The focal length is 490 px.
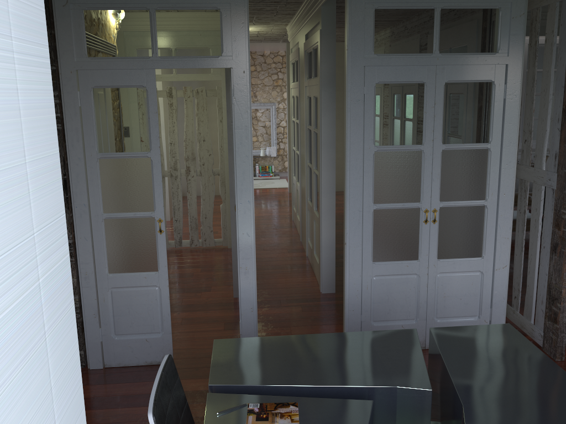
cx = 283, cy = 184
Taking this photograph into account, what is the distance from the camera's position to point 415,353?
2.54 meters

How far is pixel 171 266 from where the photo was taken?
5834mm

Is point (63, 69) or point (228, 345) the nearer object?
point (228, 345)

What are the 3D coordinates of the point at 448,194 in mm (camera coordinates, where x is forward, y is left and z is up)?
(3651, -1235, -74)

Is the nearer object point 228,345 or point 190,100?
point 228,345

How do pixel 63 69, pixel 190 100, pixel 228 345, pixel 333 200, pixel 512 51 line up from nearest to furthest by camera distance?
pixel 228 345 < pixel 63 69 < pixel 512 51 < pixel 333 200 < pixel 190 100

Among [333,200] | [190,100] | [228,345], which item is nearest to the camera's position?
[228,345]

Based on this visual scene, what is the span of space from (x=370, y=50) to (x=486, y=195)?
1397 millimetres

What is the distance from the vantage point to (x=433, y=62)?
344 centimetres

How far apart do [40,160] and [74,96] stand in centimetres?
306

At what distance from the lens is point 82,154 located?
3.36 metres

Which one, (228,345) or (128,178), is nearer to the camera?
(228,345)

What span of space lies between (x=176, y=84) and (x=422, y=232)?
7.01m

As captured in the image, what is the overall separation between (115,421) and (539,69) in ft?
21.1

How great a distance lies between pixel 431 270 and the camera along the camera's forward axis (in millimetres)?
3734

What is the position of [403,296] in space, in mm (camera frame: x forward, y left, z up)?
(3769, -930, -864)

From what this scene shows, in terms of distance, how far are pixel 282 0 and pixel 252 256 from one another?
3.01 metres

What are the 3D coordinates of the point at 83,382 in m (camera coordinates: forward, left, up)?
(3.49, 1.42, -1.41)

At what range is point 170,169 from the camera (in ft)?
20.6

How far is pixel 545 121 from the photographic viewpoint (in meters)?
3.69

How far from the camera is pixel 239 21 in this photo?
3.29 meters

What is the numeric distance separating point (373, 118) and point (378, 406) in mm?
1940

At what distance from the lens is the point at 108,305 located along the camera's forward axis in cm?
358
